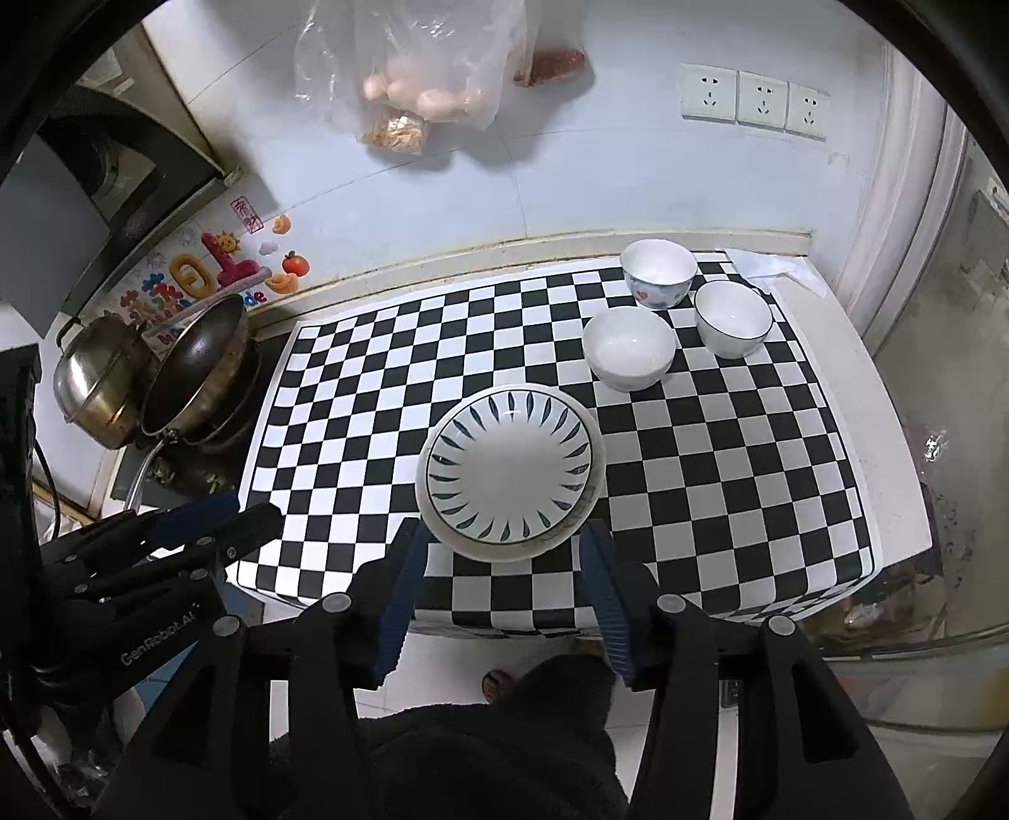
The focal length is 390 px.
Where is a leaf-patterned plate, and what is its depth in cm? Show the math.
Position in the image: (513, 465)
Opposite edges: (418, 472), (603, 472)
Span in pixels = 603 - 418 = 185 px
Physical span ~ 19.1 cm
Distance from the camera = focal length * physical span / span in pixels = 390 * 19.1 / 185 = 40.3 cm
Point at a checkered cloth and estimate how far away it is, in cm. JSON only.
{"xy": [730, 491], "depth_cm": 35.8}
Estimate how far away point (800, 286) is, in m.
0.466
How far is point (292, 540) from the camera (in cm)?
44.7
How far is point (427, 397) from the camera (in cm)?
51.3
